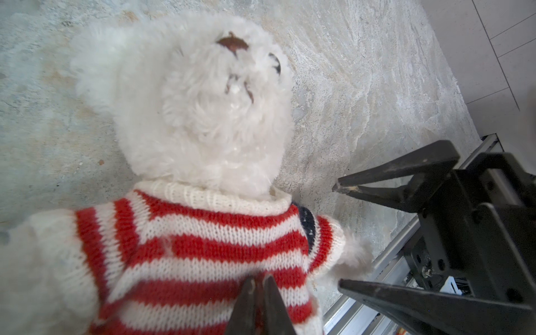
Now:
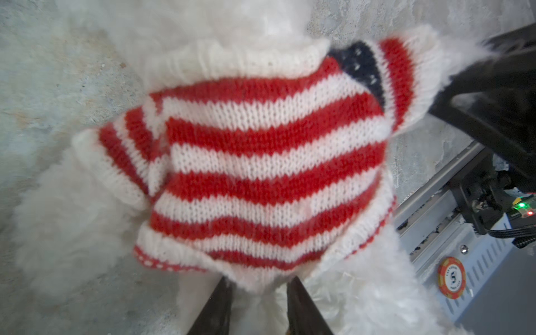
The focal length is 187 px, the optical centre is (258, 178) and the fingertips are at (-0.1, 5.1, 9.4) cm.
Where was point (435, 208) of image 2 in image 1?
[392, 274]
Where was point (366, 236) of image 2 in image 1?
out of view
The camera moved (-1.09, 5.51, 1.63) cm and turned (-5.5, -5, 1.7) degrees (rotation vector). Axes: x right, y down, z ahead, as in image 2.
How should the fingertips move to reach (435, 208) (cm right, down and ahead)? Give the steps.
Match in image 1: (392, 274)
Lens distortion: small, but non-square pixels can throw off triangulation
Depth ≈ 21.6 cm
Right of the camera ≈ 20.5 cm
Down from the camera ≈ 3.2 cm
From the fingertips = (right, down, depth) − fingertips = (20.5, 3.2, 21.6) − (-0.1, 5.1, 9.4) = (20.6, -1.9, 12.2) cm
If I closed now, would that point be between the fingertips? no
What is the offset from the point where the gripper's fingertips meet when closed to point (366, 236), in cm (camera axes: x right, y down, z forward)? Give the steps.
Match in image 1: out of view, so can't triangulate
Depth ≈ 7.9 cm
Right of the camera ≈ 4.6 cm
Down from the camera ≈ 2.3 cm
From the fingertips = (right, down, depth) − fingertips = (4.6, 2.3, 7.9) − (-0.1, 5.1, 9.4) = (4.7, -2.8, -1.5) cm
If I closed now, would that point be between the fingertips? no
